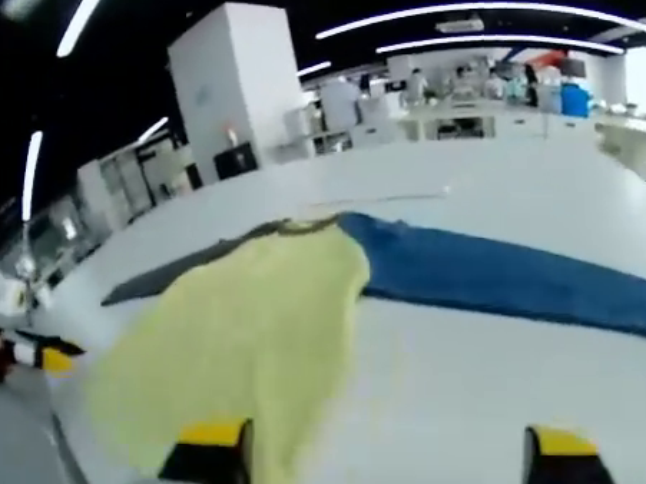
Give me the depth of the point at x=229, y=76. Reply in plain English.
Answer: The scene depth at the point at x=229, y=76 is 263.6 cm.
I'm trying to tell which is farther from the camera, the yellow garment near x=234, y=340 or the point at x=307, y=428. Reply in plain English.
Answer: Depth comparison of the yellow garment near x=234, y=340 and the point at x=307, y=428: the farther is the yellow garment near x=234, y=340.
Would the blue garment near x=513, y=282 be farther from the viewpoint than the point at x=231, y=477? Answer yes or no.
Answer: yes
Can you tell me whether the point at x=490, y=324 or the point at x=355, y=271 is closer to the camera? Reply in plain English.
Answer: Weighing the point at x=490, y=324 against the point at x=355, y=271 for camera distance, the nearer is the point at x=490, y=324.
